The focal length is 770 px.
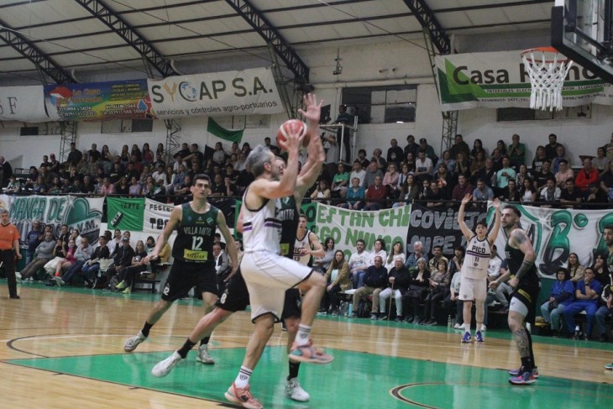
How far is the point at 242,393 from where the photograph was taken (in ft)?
20.6

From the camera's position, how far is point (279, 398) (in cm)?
692

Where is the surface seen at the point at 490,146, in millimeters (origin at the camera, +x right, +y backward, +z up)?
(5835, -24297, 1834)

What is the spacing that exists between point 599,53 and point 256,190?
204 inches

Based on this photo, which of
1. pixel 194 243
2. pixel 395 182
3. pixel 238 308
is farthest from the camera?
pixel 395 182

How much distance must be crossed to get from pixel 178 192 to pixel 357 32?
8.04 metres

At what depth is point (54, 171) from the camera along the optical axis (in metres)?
32.0

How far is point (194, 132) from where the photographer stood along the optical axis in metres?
31.0

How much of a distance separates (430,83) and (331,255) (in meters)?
8.19

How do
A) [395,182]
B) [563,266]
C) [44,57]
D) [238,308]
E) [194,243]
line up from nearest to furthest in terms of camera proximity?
[238,308]
[194,243]
[563,266]
[395,182]
[44,57]

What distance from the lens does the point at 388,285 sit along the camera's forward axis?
1911cm

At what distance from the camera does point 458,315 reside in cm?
1770

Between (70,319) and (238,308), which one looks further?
(70,319)

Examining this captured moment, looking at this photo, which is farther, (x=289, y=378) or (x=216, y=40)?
(x=216, y=40)

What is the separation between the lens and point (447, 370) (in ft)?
31.7

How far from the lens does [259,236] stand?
6434mm

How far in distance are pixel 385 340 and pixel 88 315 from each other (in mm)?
5597

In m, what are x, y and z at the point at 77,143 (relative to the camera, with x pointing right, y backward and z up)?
(-10.29, -34.50, 2.76)

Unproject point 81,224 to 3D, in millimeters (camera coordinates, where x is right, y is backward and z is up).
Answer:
(-7891, -26859, -705)

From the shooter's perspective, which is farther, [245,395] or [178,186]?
[178,186]

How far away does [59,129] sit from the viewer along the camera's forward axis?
3525cm

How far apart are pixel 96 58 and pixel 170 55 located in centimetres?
369

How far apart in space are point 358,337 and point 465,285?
2.68 m
